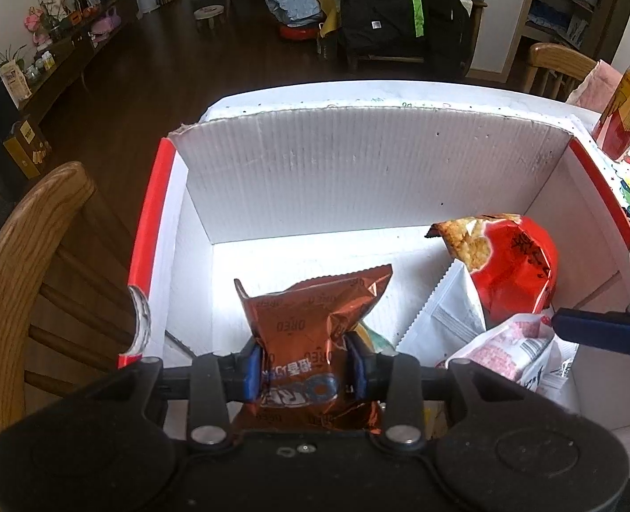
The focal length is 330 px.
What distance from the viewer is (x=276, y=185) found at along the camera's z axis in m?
0.21

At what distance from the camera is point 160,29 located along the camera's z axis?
2438 millimetres

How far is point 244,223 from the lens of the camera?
9.30 inches

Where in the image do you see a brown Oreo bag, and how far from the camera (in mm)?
[309,320], 128 mm

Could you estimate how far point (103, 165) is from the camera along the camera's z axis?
138.3cm

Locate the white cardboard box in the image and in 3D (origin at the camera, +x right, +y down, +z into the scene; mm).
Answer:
[358, 174], at (28, -53, 210)

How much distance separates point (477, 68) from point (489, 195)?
7.037 ft

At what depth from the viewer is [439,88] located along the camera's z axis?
0.38m

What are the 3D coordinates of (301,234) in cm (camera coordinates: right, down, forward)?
(-1.1, -1.7, 25.5)

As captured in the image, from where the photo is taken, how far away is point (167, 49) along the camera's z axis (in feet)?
6.90

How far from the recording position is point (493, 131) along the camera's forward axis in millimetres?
184

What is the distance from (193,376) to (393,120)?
16.7cm

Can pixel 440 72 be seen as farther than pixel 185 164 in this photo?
Yes

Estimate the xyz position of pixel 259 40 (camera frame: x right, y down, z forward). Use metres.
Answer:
(-0.399, -1.577, 2.028)

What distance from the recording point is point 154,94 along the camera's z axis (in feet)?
5.62

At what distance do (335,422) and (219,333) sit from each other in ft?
0.42

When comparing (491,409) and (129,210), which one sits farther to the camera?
(129,210)

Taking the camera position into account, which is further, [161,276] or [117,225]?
[117,225]

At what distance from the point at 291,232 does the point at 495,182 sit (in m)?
0.16
